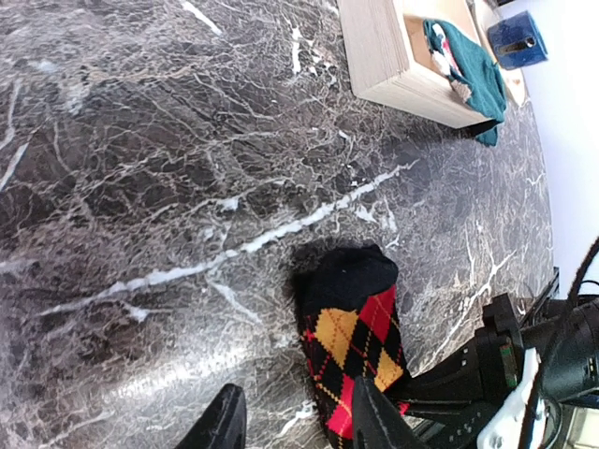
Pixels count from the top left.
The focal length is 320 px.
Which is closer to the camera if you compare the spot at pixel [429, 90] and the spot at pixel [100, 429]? the spot at pixel [100, 429]
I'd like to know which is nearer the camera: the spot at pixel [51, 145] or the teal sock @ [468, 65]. the spot at pixel [51, 145]
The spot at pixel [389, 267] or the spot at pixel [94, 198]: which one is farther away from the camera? the spot at pixel [389, 267]
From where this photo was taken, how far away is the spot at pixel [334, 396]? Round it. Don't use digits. eighteen centimetres
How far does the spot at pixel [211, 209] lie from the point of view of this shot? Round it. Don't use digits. sixteen centimetres
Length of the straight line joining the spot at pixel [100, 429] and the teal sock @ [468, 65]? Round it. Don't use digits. thirty-four centimetres
